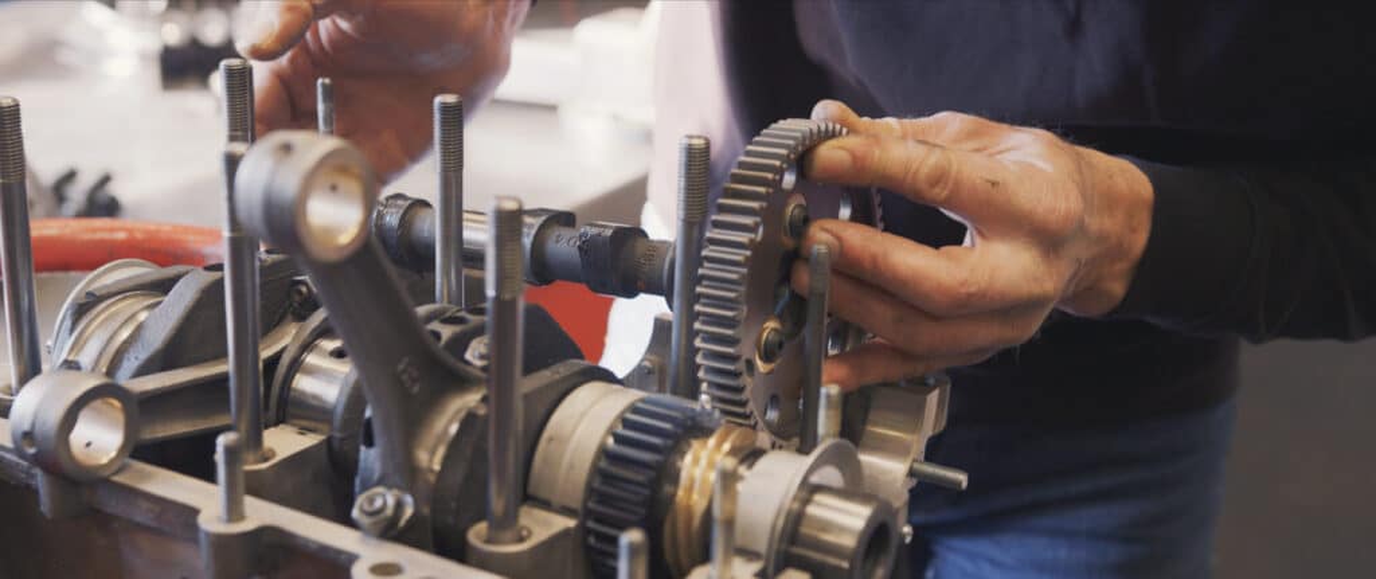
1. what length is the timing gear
about 12.2 centimeters
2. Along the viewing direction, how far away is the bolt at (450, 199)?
about 92.8 centimeters
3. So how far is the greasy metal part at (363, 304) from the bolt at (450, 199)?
about 18.6 centimeters
